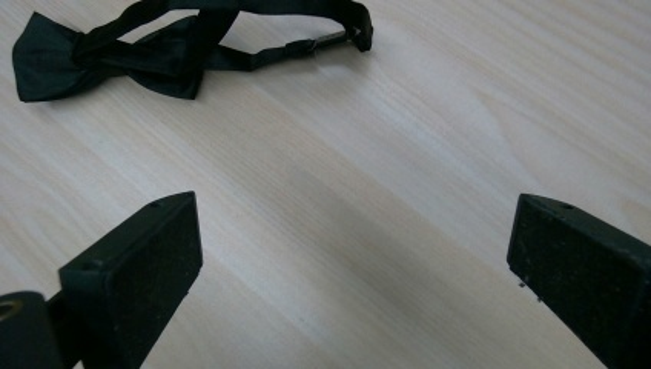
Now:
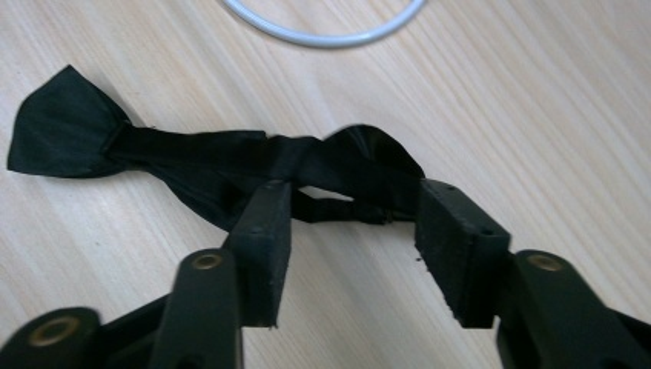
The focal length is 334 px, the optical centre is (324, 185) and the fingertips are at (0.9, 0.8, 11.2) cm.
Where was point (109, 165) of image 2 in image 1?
[84, 74]
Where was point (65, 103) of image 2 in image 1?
[38, 40]
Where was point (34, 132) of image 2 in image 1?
[27, 69]
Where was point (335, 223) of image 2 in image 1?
[276, 70]
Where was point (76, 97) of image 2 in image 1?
[45, 34]
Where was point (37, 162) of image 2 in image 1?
[36, 87]
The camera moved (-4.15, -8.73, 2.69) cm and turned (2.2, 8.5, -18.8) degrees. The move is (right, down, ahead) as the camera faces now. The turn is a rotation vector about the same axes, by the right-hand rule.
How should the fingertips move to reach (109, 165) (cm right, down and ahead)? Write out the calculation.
Match in image 1: (84, 74)
Lens distortion: small
Corrected for the turn = (84, 74) rotated by (-2.2, -8.5, 18.8) degrees = (60, -11)
Disparity in y = -11 − 165 = -176 px
Pixels from centre = -11 − 185 = -196 px
Depth = (focal length × move down − pixels from centre × move ahead) ÷ disparity = (334 × (-8.73) − (-196) × 2.69) ÷ (-176) = (-2915.82 − (-527.24)) ÷ (-176) = -2388.58 ÷ (-176) = 13.6 cm
Right of the camera = (x − centre x) × depth ÷ focal length = (109 − 324) × 13.6 ÷ 334 = -8.8 cm
Down from the camera = (y − centre y) × depth ÷ focal length = (165 − 185) × 13.6 ÷ 334 = -0.8 cm
Offset = (right, down, depth) − fingertips = (-8.8, -0.8, 13.6) − (0.9, 0.8, 11.2) = (-9.7, -1.6, 2.4) cm
Between the fingers? no
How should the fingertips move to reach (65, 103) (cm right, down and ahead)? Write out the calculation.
Match in image 1: (38, 40)
Lens distortion: small
Corrected for the turn = (38, 40) rotated by (-2.2, -8.5, 18.8) degrees = (20, -66)
Disparity in y = -66 − 103 = -169 px
Pixels from centre = -66 − 185 = -251 px
Depth = (focal length × move down − pixels from centre × move ahead) ÷ disparity = (334 × (-8.73) − (-251) × 2.69) ÷ (-169) = (-2915.82 − (-675.19)) ÷ (-169) = -2240.63 ÷ (-169) = 13.3 cm
Right of the camera = (x − centre x) × depth ÷ focal length = (65 − 324) × 13.3 ÷ 334 = -10.3 cm
Down from the camera = (y − centre y) × depth ÷ focal length = (103 − 185) × 13.3 ÷ 334 = -3.3 cm
Offset = (right, down, depth) − fingertips = (-10.3, -3.3, 13.3) − (0.9, 0.8, 11.2) = (-11.2, -4.1, 2.1) cm
Between the fingers? no
